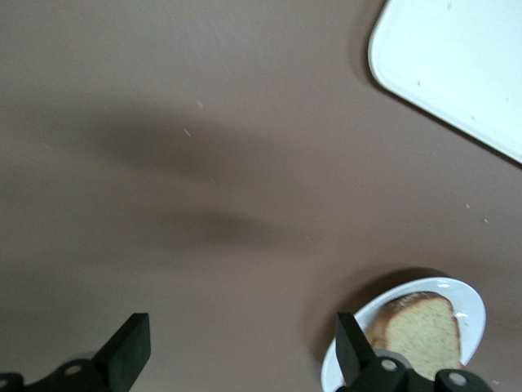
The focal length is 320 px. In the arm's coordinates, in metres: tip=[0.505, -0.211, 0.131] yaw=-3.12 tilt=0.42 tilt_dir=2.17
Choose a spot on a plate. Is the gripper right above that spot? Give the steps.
Plate: at (466, 301)
Where the gripper would land: (216, 209)
Gap right in the image: about 0.285 m
Gap up in the image: about -0.150 m
Image right, in the arm's axes = (cos(yaw), sin(yaw)) = (cos(-3.12), sin(-3.12)) = (-1.000, -0.022)
Image up, in the arm's axes = (-sin(yaw), cos(yaw)) = (0.022, -1.000)
Move = gap right * image right + gap up * image up = 0.285 * (-1.000, -0.022) + (-0.150) * (0.022, -1.000) = (-0.288, 0.144) m
Target = tip + move = (0.505, -0.211) + (-0.288, 0.144) = (0.217, -0.067) m
Distance to move = sqrt((-0.288)^2 + 0.144^2) = 0.322 m
Lined up (within 0.02 m)? 0.322 >= 0.02, so no
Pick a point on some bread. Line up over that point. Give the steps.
Bread: at (416, 326)
Where the gripper would land: (216, 209)
Gap right in the image: about 0.205 m
Gap up in the image: about -0.153 m
Image right, in the arm's axes = (cos(yaw), sin(yaw)) = (cos(-3.12), sin(-3.12)) = (-1.000, -0.022)
Image up, in the arm's axes = (-sin(yaw), cos(yaw)) = (0.022, -1.000)
Move = gap right * image right + gap up * image up = 0.205 * (-1.000, -0.022) + (-0.153) * (0.022, -1.000) = (-0.208, 0.148) m
Target = tip + move = (0.505, -0.211) + (-0.208, 0.148) = (0.297, -0.063) m
Distance to move = sqrt((-0.208)^2 + 0.148^2) = 0.255 m
Lined up before moving (within 0.02 m)? 0.255 >= 0.02, so no
